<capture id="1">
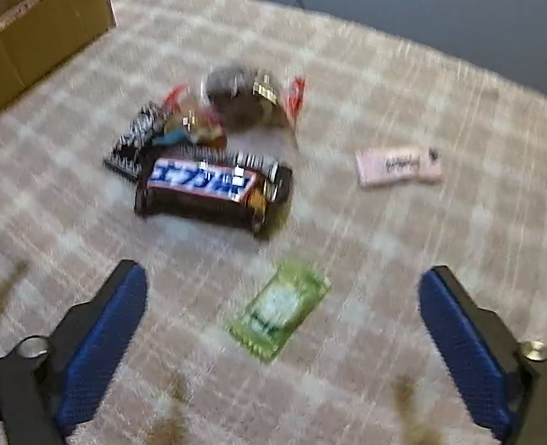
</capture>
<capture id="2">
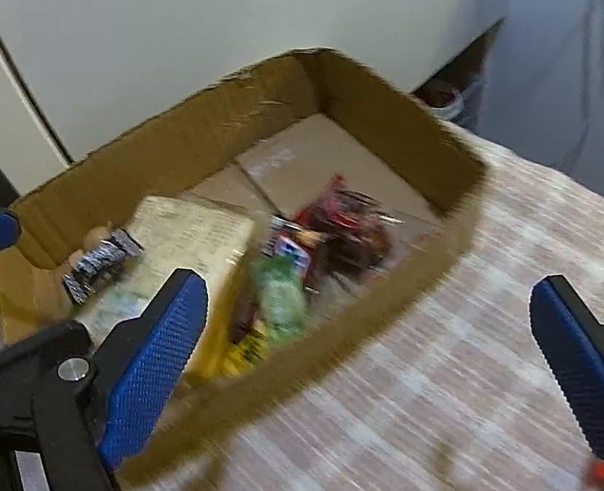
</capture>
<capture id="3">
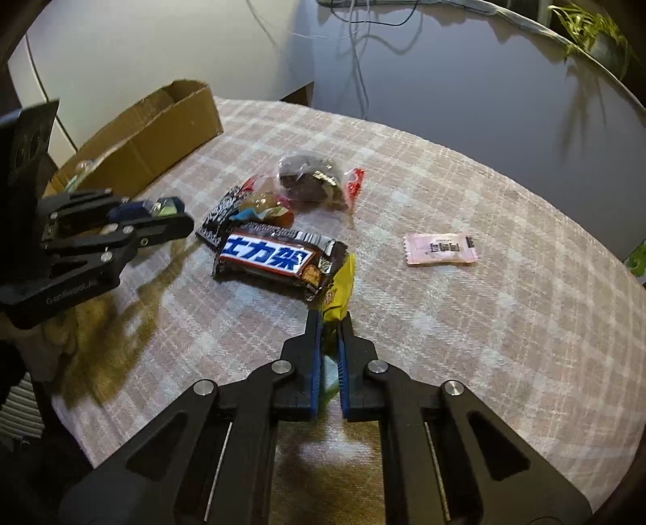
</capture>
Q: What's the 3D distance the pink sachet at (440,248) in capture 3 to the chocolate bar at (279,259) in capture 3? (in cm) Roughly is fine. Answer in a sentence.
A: Taking depth into account, the pink sachet at (440,248) in capture 3 and the chocolate bar at (279,259) in capture 3 are 10 cm apart.
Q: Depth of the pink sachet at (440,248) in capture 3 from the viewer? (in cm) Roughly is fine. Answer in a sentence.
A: The z-distance from the camera to the pink sachet at (440,248) in capture 3 is 15 cm.
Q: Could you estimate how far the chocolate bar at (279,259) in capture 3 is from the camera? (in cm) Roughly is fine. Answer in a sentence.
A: The chocolate bar at (279,259) in capture 3 sits 13 cm from the camera.
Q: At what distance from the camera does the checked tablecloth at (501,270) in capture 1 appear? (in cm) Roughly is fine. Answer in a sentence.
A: The distance between the lens and the checked tablecloth at (501,270) in capture 1 is 18 cm.
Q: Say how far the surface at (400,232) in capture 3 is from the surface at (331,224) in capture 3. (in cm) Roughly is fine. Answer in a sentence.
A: From the surface at (400,232) in capture 3 to the surface at (331,224) in capture 3 it is 5 cm.
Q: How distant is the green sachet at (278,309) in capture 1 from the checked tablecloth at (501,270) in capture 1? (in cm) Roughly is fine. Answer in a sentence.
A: The distance separating the checked tablecloth at (501,270) in capture 1 and the green sachet at (278,309) in capture 1 is roughly 12 cm.
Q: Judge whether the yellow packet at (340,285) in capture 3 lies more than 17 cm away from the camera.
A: no
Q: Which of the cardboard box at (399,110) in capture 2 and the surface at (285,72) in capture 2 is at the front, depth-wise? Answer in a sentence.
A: For the cardboard box at (399,110) in capture 2 versus the surface at (285,72) in capture 2, closer to the camera is the cardboard box at (399,110) in capture 2.
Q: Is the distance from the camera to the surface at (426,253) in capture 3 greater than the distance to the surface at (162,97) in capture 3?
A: no
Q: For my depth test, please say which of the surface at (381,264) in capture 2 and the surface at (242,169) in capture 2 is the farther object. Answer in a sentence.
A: For the surface at (381,264) in capture 2 versus the surface at (242,169) in capture 2, the deeper object is the surface at (242,169) in capture 2.
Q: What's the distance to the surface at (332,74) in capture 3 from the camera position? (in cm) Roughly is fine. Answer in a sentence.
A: From the lens, the surface at (332,74) in capture 3 is about 57 cm away.
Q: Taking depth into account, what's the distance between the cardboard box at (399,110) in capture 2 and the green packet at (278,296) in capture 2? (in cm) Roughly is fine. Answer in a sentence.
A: Taking depth into account, the cardboard box at (399,110) in capture 2 and the green packet at (278,296) in capture 2 are 13 cm apart.
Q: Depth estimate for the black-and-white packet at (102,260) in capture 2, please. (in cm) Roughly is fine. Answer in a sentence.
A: As far as I can tell, the black-and-white packet at (102,260) in capture 2 is 23 cm from the camera.
